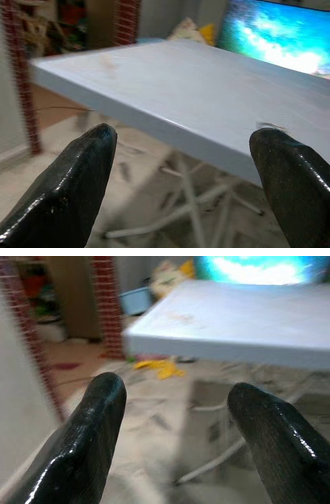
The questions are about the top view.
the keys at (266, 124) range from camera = 34 centimeters.
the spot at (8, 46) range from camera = 89 centimeters.
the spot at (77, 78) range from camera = 39 centimeters.
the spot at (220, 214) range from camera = 104 centimeters.
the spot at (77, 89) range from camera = 39 centimeters.
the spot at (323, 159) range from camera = 7 centimeters.
